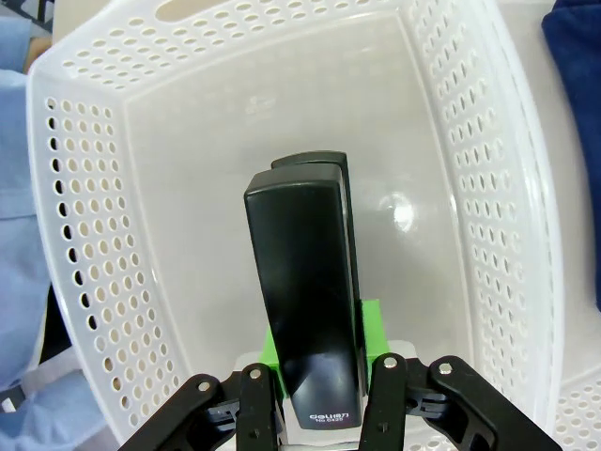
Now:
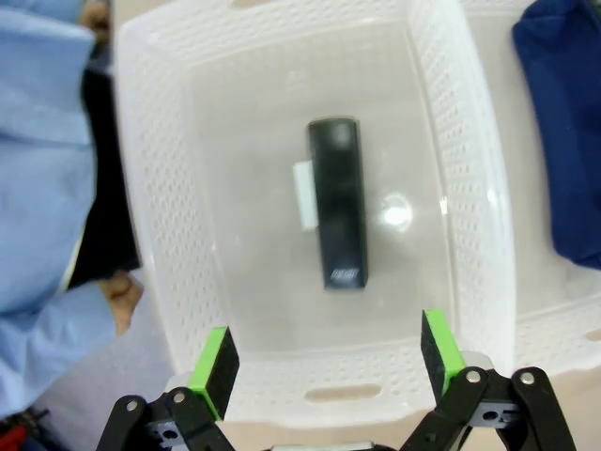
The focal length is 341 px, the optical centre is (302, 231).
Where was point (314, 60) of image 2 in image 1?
[282, 78]
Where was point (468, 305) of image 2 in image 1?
hidden
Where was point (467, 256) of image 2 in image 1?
[494, 335]
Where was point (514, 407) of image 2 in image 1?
on the gripper
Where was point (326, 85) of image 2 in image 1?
[300, 112]
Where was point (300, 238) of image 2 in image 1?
hidden
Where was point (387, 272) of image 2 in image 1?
hidden
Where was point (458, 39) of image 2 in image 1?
[489, 40]
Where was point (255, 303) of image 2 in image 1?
hidden
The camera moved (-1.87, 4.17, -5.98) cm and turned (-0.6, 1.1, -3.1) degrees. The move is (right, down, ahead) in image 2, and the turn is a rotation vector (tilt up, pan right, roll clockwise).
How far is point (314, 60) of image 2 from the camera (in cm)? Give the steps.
Same point in image 1: (282, 78)
Lens distortion: too large to triangulate
Depth by eye ≈ 23.7 cm
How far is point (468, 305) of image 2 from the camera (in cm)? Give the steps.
Same point in image 1: hidden, so can't triangulate
Depth by eye ≈ 22.7 cm
